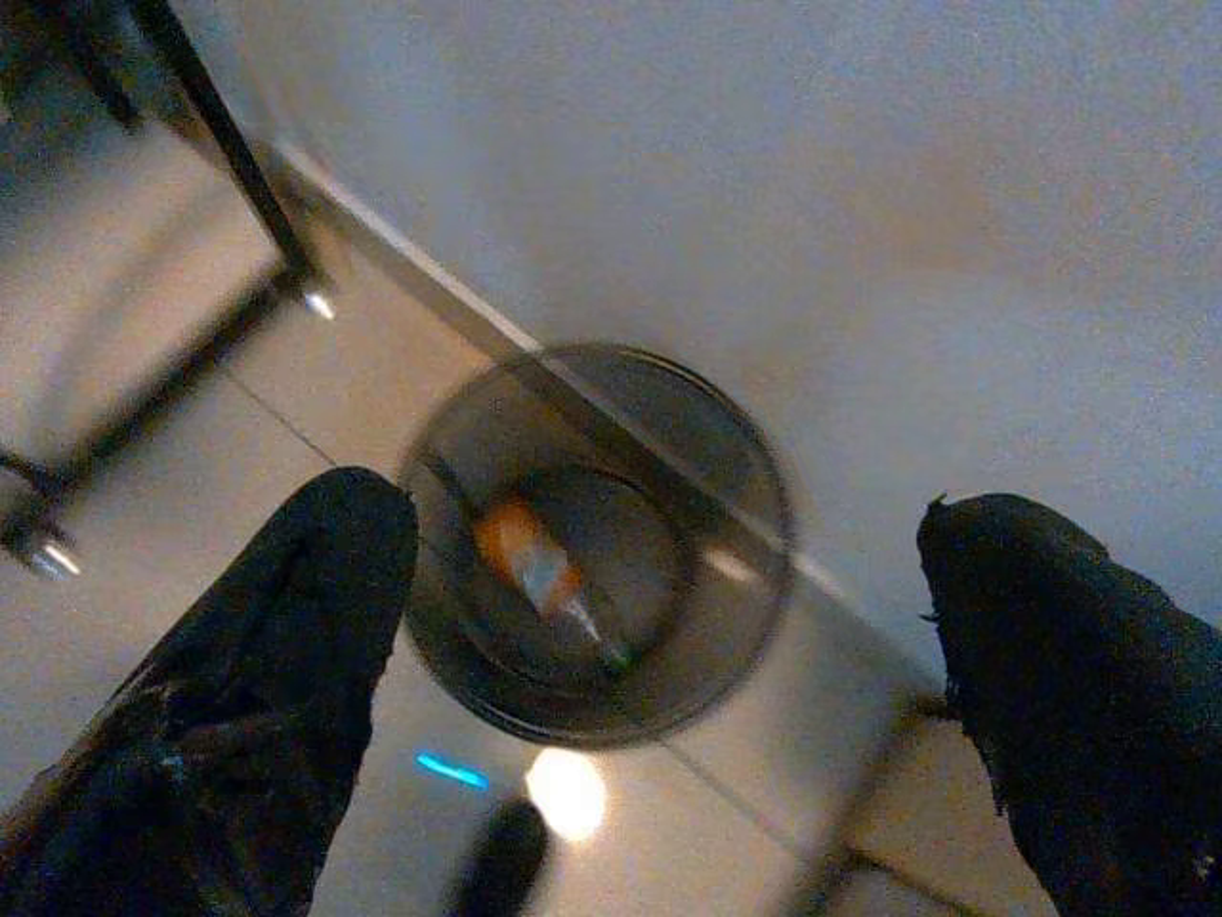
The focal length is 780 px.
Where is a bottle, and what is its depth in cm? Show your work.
Position in the image: (516, 545)
Edges: (489, 513), (622, 668)
Span in pixels = sqrt((622 - 489)^2 + (668 - 513)^2) = 204 px
Actual span ≈ 18.7 cm
Distance = focal length * actual span / span in pixels = 780 * 18.7 / 204 = 71.5 cm
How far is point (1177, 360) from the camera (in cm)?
26.4
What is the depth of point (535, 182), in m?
0.471
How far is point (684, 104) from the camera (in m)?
0.329
